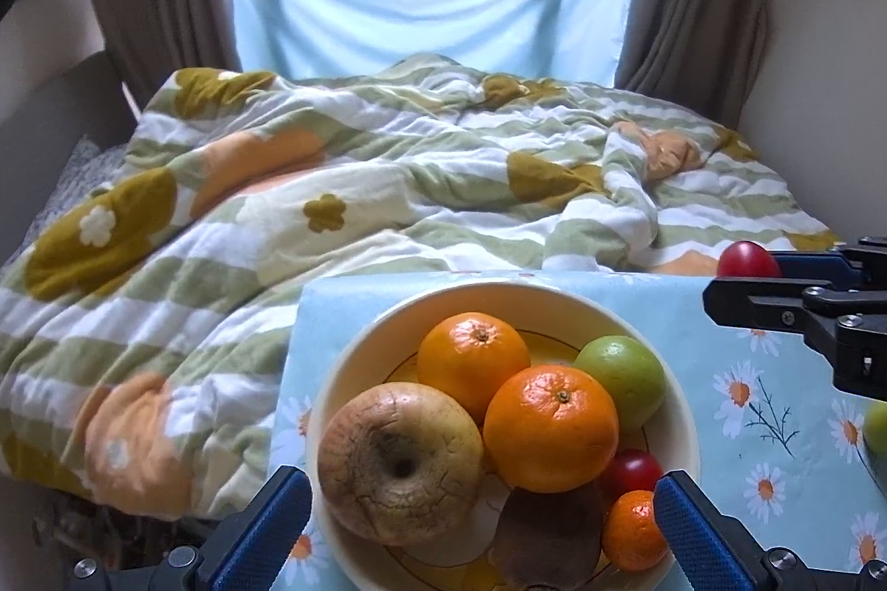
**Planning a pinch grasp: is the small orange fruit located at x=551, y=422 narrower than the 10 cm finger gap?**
Yes.

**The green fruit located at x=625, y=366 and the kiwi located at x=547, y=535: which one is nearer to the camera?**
kiwi

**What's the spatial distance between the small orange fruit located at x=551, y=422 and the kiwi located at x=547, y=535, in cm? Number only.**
5.0

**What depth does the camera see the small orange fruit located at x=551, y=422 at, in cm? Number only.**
15.5

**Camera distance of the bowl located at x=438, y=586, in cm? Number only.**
17.2

